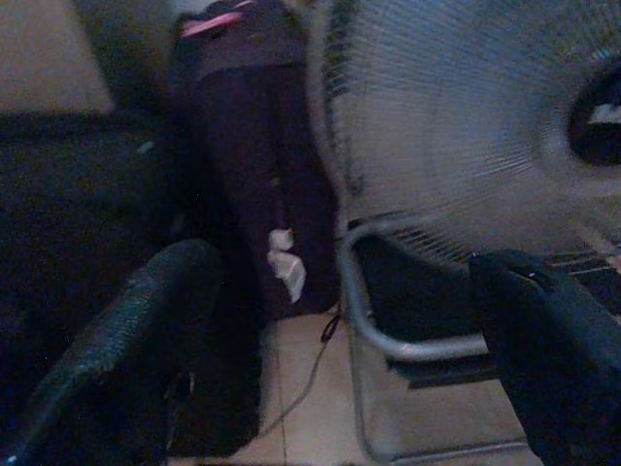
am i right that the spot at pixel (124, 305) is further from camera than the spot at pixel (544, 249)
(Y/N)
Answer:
N
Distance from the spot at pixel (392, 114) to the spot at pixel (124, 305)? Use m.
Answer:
Straight line: 0.310 m.
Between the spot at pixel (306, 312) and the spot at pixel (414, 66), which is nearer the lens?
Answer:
That's the spot at pixel (414, 66).
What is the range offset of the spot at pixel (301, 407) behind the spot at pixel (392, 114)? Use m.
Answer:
0.429 m.
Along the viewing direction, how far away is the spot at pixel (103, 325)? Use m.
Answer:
About 0.065 m.
